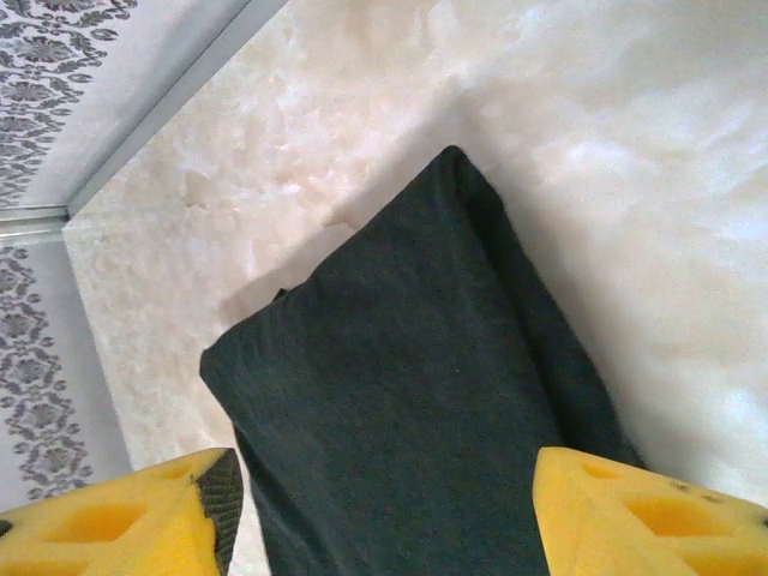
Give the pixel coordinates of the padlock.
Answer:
Not found.
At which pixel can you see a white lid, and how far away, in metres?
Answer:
White lid not found.
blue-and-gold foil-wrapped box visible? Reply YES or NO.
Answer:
NO.
